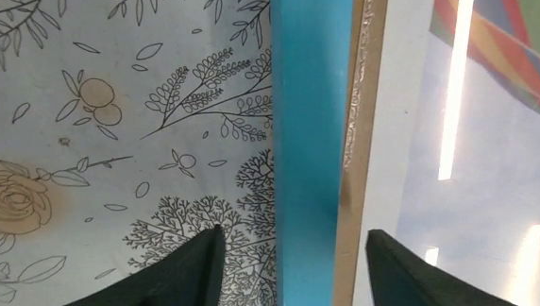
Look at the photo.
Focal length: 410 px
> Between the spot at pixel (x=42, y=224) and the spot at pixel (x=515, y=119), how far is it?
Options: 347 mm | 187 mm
187 mm
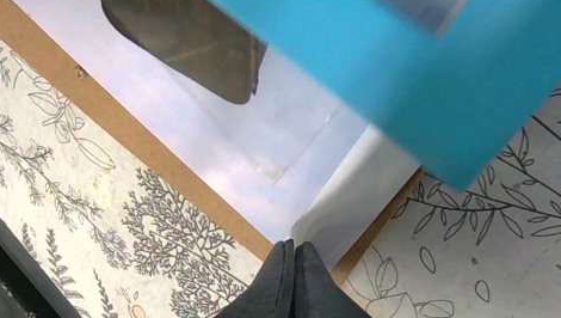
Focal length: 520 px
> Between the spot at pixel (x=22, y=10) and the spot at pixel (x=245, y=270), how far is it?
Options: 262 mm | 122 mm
122 mm
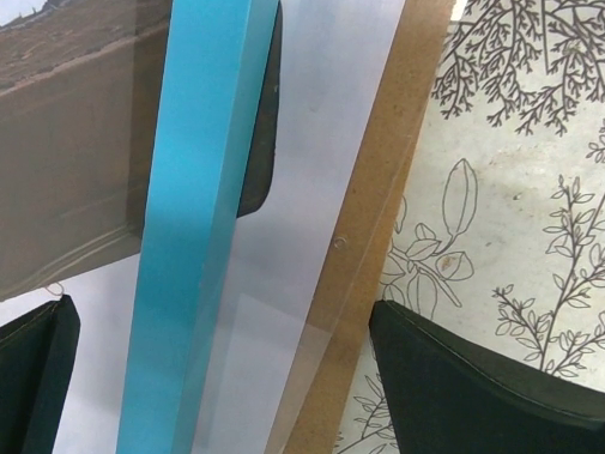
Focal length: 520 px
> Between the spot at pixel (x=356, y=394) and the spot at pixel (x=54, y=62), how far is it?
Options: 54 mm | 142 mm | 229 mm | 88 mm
142 mm
